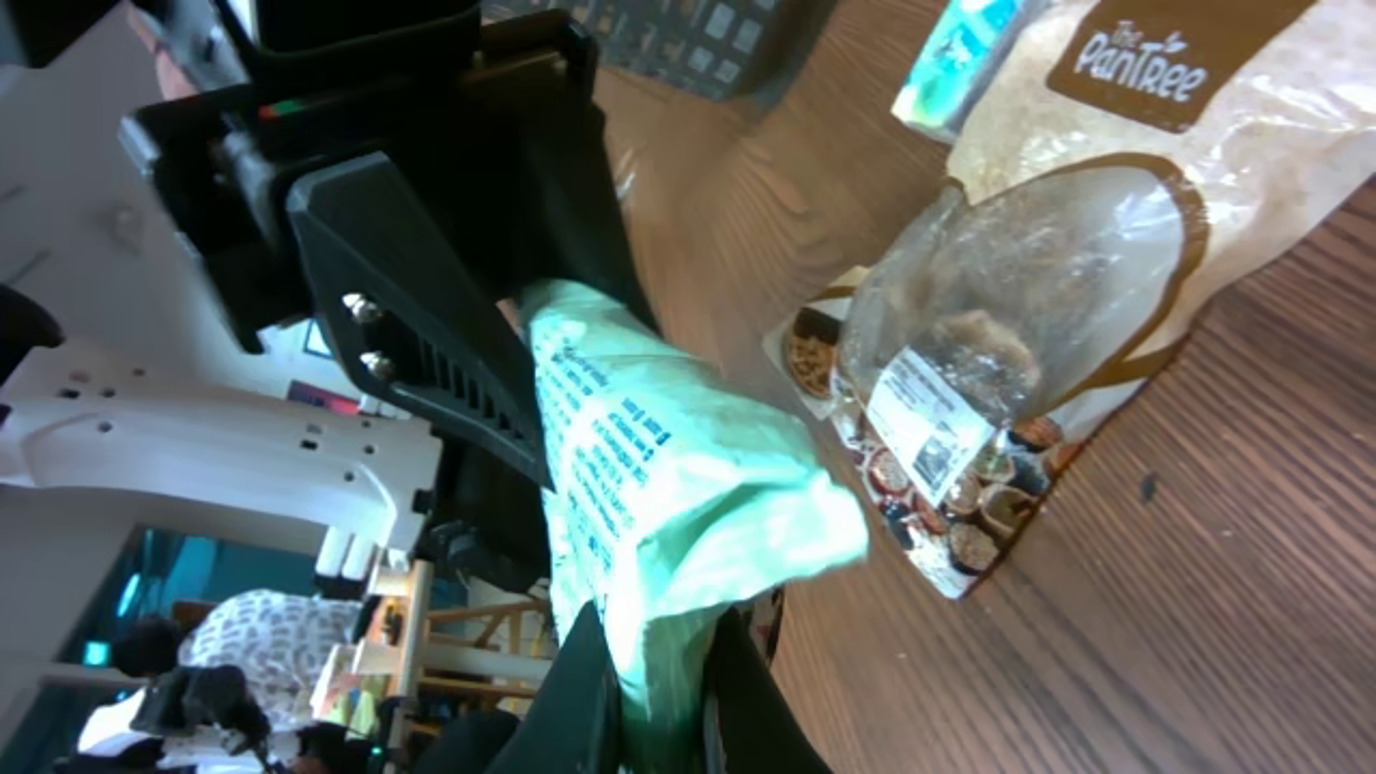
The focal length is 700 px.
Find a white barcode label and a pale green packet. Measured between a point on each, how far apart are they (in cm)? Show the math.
White barcode label: at (934, 431), depth: about 25.2 cm
Pale green packet: at (699, 512), depth: about 6.4 cm
Offset in the image plane: about 9.0 cm
Depth offset = 25.2 - 6.4 = 18.8 cm
Straight-line distance = sqrt(offset in the image plane^2 + depth offset^2) = sqrt(9.0^2 + 18.8^2) = 20.8 cm
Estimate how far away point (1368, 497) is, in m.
0.162
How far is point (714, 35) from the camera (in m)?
0.485
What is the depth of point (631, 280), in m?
0.147
